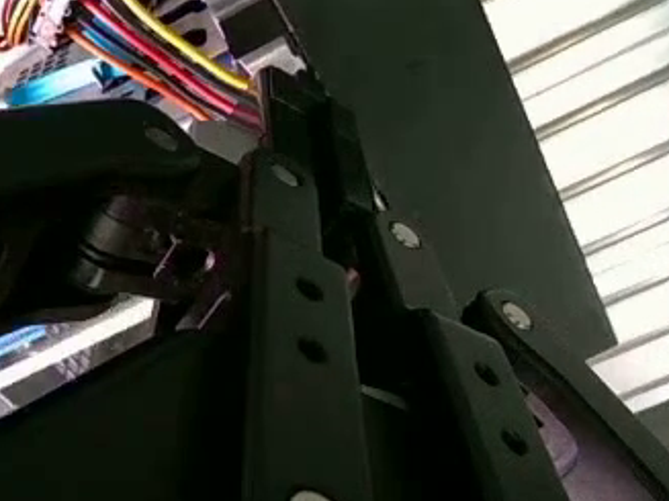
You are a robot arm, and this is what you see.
Give me the range from the camera to the surface at (x=125, y=260). Roughly is fine.
Answer: 11 cm
How far is the surface at (x=146, y=360) from me, looking through this camera? Roughly is fine.
Answer: 8 cm
Checking: how far is the surface at (x=105, y=320) from the surface at (x=146, y=360)? Roughly is fine.
Answer: 14 cm
From the camera's viewpoint, is the surface at (x=105, y=320) closer in than the surface at (x=80, y=170)?
Answer: No
Estimate the camera's range to the surface at (x=483, y=283). Roughly is fine.
Answer: 21 cm
Find the depth of the surface at (x=359, y=217). Roughly is fine.
Answer: 13 cm
need distance the surface at (x=125, y=260) to the surface at (x=483, y=283)
Roughly is fine.
Answer: 11 cm
